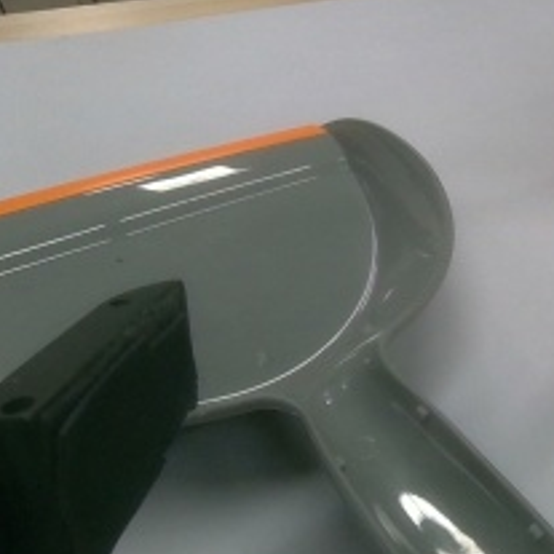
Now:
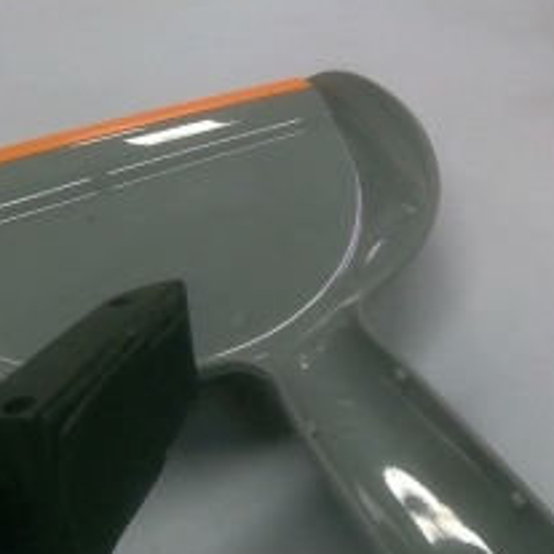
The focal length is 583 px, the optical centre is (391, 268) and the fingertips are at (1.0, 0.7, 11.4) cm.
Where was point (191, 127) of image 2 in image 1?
[206, 172]
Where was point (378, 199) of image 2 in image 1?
[394, 244]
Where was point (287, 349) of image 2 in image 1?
[311, 386]
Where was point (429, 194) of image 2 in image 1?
[443, 239]
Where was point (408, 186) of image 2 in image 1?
[422, 231]
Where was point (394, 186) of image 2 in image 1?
[409, 231]
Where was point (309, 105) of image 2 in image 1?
[324, 151]
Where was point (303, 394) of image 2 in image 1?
[328, 430]
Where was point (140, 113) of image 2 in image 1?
[153, 162]
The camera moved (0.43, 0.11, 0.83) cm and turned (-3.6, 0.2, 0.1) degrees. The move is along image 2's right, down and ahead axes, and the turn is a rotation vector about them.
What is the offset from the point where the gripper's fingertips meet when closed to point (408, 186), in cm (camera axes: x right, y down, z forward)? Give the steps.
In image 1: (422, 231)
Lens distortion: small
Corrected for the turn = (422, 231) rotated by (3.6, -0.2, -0.1) degrees = (420, 194)
Disparity in x = 420 - 408 = 12 px
Pixels from centre = 420 - 391 = 29 px
Depth = (focal length · move right - pixels from centre · move ahead) / disparity = (583 · 0.43 - 29 · 0.83) / 12 = (250.69 - 24.07) / 12 = 226.62 / 12 = 18.9 cm
Right of the camera = (x - centre x) · depth / focal length = (408 - 391) · 18.9 / 583 = 0.6 cm
Down from the camera = (y - centre y) · depth / focal length = (186 - 268) · 18.9 / 583 = -2.7 cm
Offset = (right, down, depth) - fingertips = (0.6, -2.7, 18.9) - (1.0, 0.7, 11.4) = (-0.4, -3.4, 7.5) cm
Is that point where the fingertips would close? no
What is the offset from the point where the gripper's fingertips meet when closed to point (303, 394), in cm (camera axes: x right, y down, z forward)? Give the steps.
In image 1: (328, 430)
Lens distortion: small
Corrected for the turn = (328, 430) rotated by (3.6, -0.2, -0.1) degrees = (327, 391)
Disparity in x = 327 - 303 = 24 px
Pixels from centre = 327 - 391 = -64 px
Depth = (focal length · move right - pixels from centre · move ahead) / disparity = (583 · 0.43 - (-64) · 0.83) / 24 = (250.69 - (-53.12)) / 24 = 303.81 / 24 = 12.7 cm
Right of the camera = (x - centre x) · depth / focal length = (303 - 391) · 12.7 / 583 = -1.9 cm
Down from the camera = (y - centre y) · depth / focal length = (394 - 268) · 12.7 / 583 = 2.7 cm
Offset = (right, down, depth) - fingertips = (-1.9, 2.7, 12.7) - (1.0, 0.7, 11.4) = (-2.9, 2.0, 1.3) cm
Is that point where the fingertips would close? no
